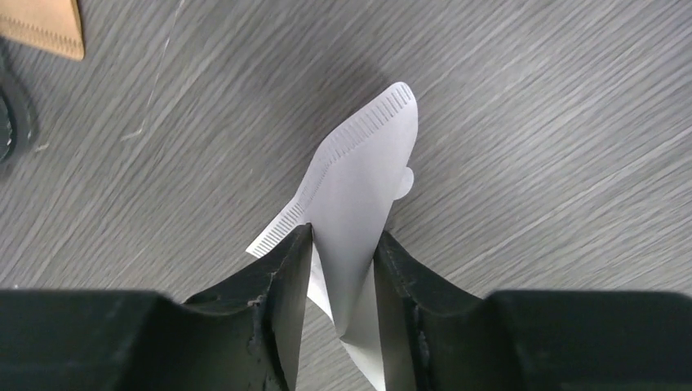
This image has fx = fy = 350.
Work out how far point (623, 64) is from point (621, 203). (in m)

About 0.052 m apart.

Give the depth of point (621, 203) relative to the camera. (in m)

The depth is 0.134 m.

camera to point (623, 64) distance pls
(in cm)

Depth: 11.8 cm.

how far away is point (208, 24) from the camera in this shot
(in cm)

I'd say 13.1 cm.

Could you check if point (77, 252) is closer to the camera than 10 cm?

No.

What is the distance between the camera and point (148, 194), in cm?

Depth: 16.3 cm.

